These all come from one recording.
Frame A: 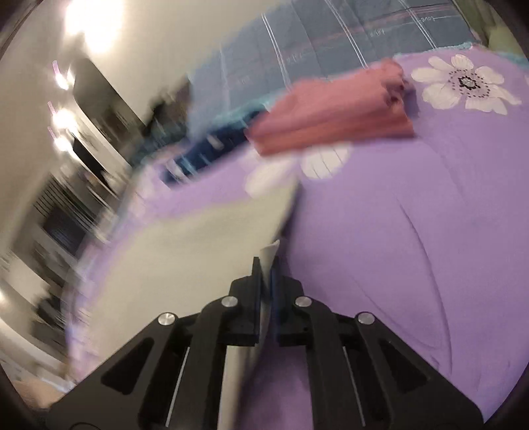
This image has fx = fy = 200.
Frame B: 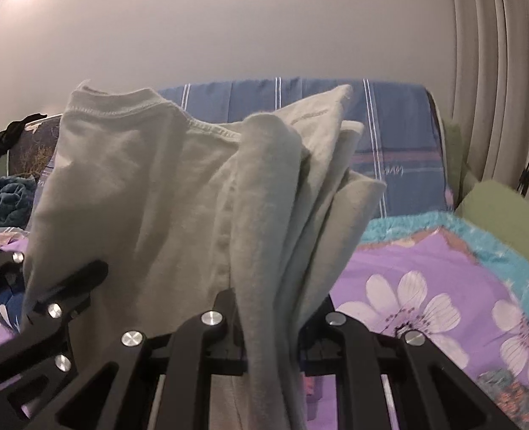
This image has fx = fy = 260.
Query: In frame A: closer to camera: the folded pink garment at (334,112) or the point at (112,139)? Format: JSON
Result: {"estimate": "folded pink garment at (334,112)"}
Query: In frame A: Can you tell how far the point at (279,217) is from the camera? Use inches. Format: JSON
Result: {"estimate_in": 7}
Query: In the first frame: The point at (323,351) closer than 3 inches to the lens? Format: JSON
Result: {"estimate": true}
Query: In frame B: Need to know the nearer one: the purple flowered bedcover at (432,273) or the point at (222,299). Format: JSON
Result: {"estimate": "point at (222,299)"}
